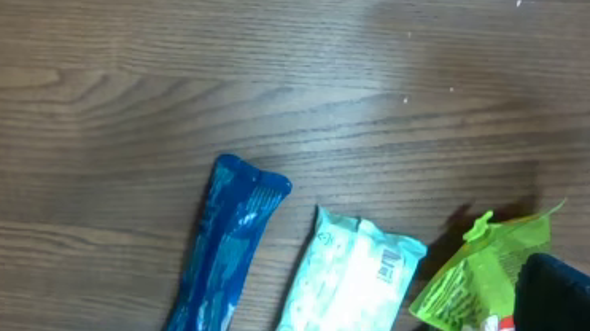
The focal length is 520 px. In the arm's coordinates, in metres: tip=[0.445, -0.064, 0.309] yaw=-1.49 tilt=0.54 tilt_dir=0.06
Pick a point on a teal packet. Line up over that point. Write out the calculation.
Teal packet: at (358, 264)
Spot straight below the gripper: (229, 179)
Gap right in the picture ~ 0.093 m
Gap up in the picture ~ -0.061 m
Picture right, in the arm's axes = (cos(yaw), sin(yaw)) = (cos(-1.49), sin(-1.49)) = (0.081, -0.997)
Picture up, in the arm's axes = (-sin(yaw), cos(yaw)) = (0.997, 0.081)
Move = gap right * picture right + gap up * picture up = 0.093 * (0.081, -0.997) + (-0.061) * (0.997, 0.081) = (-0.053, -0.098) m
New position = tip + move = (0.445, -0.064) + (-0.053, -0.098) = (0.392, -0.162) m
Length of the move = sqrt((-0.053)**2 + (-0.098)**2) = 0.111 m
Lined up before moving (within 0.02 m)? 0.111 >= 0.02, so no
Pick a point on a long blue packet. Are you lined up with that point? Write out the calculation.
Long blue packet: at (250, 191)
Spot straight below the gripper: (229, 179)
Gap right in the picture ~ 0.015 m
Gap up in the picture ~ -0.008 m
Picture right, in the arm's axes = (cos(yaw), sin(yaw)) = (cos(-1.49), sin(-1.49)) = (0.081, -0.997)
Picture up, in the arm's axes = (-sin(yaw), cos(yaw)) = (0.997, 0.081)
Move = gap right * picture right + gap up * picture up = 0.015 * (0.081, -0.997) + (-0.008) * (0.997, 0.081) = (-0.007, -0.016) m
New position = tip + move = (0.445, -0.064) + (-0.007, -0.016) = (0.438, -0.080) m
Length of the move = sqrt((-0.007)**2 + (-0.016)**2) = 0.017 m
Lined up (within 0.02 m)? 0.017 < 0.02, so yes
